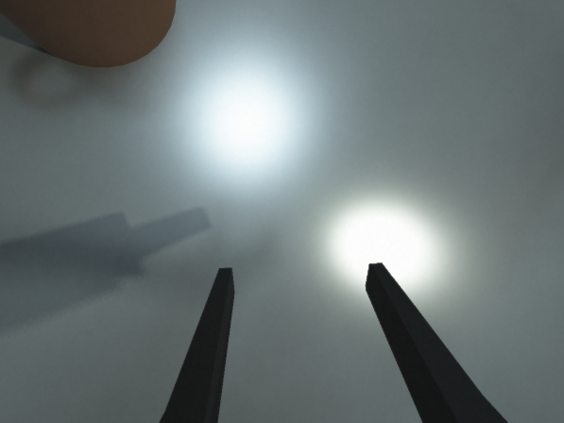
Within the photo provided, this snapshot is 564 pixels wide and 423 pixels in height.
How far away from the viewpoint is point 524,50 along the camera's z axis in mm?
221

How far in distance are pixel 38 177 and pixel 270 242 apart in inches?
5.30

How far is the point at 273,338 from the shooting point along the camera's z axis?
18.4 cm

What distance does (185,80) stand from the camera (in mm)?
168

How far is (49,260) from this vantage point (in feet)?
0.510

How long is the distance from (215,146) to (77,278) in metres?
0.108

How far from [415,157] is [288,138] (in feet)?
0.307

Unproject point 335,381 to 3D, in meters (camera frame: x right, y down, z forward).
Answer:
(0.037, 0.115, 0.195)

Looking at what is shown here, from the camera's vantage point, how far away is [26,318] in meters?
0.154

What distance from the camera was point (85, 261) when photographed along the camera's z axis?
0.523ft

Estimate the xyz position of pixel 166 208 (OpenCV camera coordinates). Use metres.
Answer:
(-0.068, -0.002, 0.168)

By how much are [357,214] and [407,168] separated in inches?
1.99

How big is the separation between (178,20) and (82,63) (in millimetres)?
59

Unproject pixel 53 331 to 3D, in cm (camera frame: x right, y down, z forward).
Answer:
(-12.7, 6.7, 15.7)

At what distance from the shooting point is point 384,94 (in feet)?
0.644

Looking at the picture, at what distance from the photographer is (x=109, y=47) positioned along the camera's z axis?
14.1 cm

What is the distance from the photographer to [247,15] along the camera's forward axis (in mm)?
174

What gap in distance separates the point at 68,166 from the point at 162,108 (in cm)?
6.1
